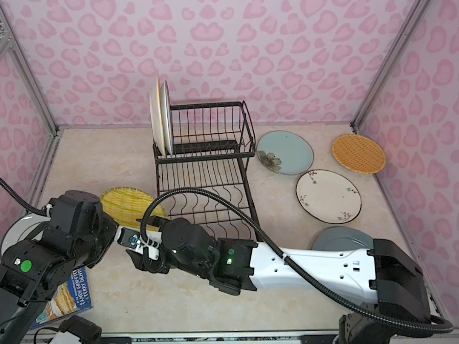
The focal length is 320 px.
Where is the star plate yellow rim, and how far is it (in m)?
(155, 100), 0.725 m
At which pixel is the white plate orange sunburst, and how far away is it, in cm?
(169, 134), 92.7 cm
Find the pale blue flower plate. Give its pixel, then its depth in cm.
(286, 153), 113.2 cm
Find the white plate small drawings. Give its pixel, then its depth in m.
(326, 195), 1.024 m
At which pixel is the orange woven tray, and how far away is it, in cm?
(360, 154), 112.7 cm
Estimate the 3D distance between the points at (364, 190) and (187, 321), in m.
0.694
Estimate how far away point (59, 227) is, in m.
0.483
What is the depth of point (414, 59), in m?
0.966
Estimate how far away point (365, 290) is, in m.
0.431
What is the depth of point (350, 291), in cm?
45.1
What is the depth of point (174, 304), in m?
0.823
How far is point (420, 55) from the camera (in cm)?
94.6
